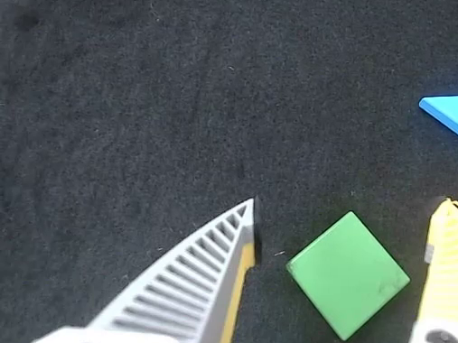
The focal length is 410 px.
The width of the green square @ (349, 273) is 3.6 centimetres.
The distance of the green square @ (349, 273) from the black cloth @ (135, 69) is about 14.1 centimetres.
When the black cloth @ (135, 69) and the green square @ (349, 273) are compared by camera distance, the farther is the black cloth.
